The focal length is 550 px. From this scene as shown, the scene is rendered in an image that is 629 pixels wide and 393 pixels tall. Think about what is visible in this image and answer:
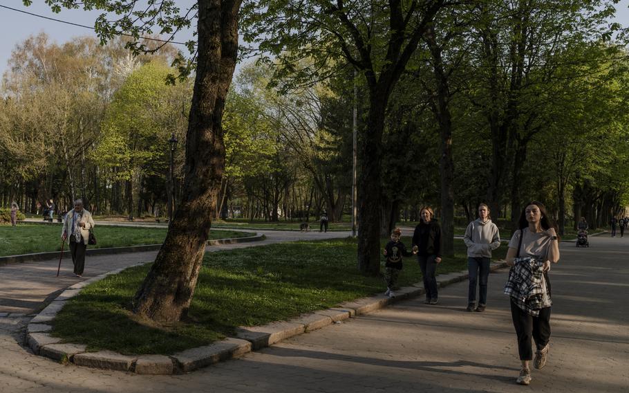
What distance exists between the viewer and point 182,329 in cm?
673

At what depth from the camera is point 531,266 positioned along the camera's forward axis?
18.0 feet

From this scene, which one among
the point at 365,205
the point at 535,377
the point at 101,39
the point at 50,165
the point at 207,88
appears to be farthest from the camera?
the point at 50,165

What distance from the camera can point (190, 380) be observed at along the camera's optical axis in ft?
17.4

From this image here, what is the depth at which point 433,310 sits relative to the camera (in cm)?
973

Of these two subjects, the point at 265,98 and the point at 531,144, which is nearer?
the point at 531,144

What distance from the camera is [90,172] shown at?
59.6m

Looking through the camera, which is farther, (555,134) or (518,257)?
(555,134)

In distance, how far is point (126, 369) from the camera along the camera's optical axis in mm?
5527

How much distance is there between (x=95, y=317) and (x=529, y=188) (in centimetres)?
4335

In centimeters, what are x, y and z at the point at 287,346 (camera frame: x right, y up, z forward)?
(-34, -184, 680)

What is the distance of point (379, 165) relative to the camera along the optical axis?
41.9 feet

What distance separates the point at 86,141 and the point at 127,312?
44122 millimetres

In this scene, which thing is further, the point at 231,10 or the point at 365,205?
the point at 365,205

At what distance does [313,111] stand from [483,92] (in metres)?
29.6

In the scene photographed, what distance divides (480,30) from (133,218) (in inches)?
1395

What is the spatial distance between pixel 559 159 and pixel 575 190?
44.2 feet

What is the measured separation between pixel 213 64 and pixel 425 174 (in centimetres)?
2177

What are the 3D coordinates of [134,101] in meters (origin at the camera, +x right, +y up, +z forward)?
(-14.89, 7.86, 45.69)

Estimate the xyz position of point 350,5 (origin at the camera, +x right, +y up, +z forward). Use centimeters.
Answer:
(87, 457, 1327)

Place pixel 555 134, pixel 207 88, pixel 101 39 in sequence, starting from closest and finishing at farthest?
pixel 207 88
pixel 101 39
pixel 555 134

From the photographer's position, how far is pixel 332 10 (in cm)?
1271

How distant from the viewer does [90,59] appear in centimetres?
4978
